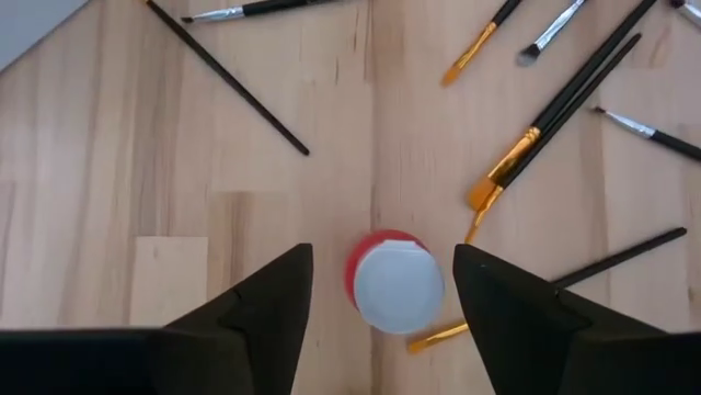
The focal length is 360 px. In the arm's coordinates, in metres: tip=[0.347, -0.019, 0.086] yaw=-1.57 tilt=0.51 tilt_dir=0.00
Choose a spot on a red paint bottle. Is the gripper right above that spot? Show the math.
Red paint bottle: pixel (391, 281)
Going straight down, the gripper lands at: (386, 262)
Gap right in the image ≈ 0.001 m
Gap up in the image ≈ -0.005 m
Image right, in the arm's axes = (cos(yaw), sin(yaw)) = (cos(-1.57), sin(-1.57)) = (0.001, -1.000)
Image up, in the arm's axes = (-sin(yaw), cos(yaw)) = (1.000, 0.001)
Move = gap right * image right + gap up * image up = 0.001 * (0.001, -1.000) + (-0.005) * (1.000, 0.001) = (-0.005, -0.001) m
Goal = tip + move = (0.347, -0.019) + (-0.005, -0.001) = (0.342, -0.020) m
Distance to move = sqrt((-0.005)^2 + (-0.001)^2) = 0.005 m
Lined up (within 0.02 m)? 0.005 < 0.02, so yes
